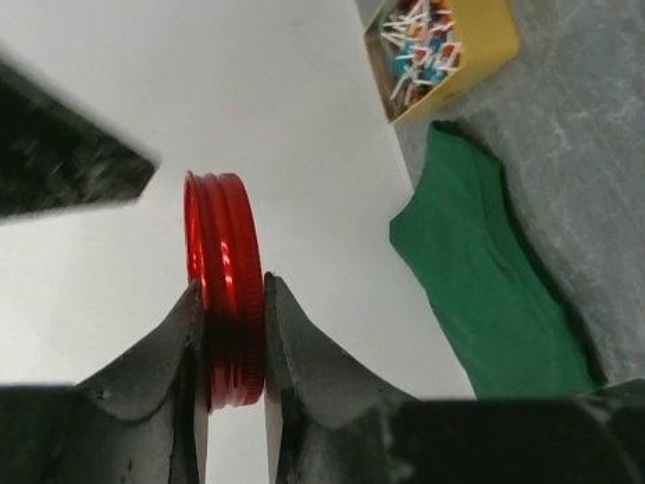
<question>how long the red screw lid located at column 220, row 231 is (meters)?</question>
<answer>Around 0.055 meters.</answer>
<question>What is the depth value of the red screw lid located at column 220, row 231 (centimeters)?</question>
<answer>Around 12.1 centimeters.</answer>
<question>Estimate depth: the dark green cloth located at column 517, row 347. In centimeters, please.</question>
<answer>Around 51.7 centimeters.</answer>
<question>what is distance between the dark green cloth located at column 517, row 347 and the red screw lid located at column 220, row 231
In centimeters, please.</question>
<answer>Around 49.1 centimeters.</answer>
